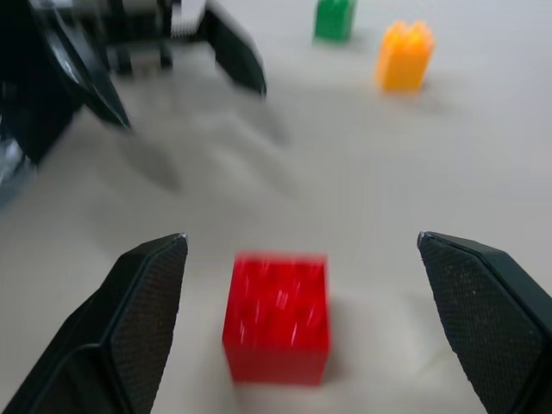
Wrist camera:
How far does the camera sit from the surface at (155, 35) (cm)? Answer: ~20.9 centimeters
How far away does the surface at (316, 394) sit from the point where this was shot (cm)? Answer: ~12.3 centimeters
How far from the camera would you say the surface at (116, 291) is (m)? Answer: ~0.066 meters
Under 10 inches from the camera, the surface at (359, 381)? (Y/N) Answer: Y
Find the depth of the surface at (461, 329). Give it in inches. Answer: ~3.1 inches
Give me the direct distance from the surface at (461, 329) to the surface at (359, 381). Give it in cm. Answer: ~6.2 centimeters
